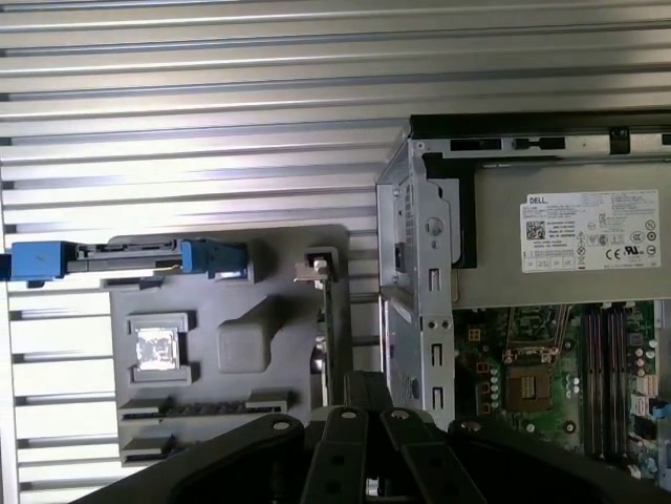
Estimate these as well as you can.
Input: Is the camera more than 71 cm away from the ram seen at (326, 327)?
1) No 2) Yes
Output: 1
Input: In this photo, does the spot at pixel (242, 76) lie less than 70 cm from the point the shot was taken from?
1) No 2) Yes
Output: 2
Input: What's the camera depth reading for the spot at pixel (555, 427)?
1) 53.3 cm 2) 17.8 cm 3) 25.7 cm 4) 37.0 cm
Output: 4
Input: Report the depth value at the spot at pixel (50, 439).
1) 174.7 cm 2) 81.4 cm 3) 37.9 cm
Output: 3
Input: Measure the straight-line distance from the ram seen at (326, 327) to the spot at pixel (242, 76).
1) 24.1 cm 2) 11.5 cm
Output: 1
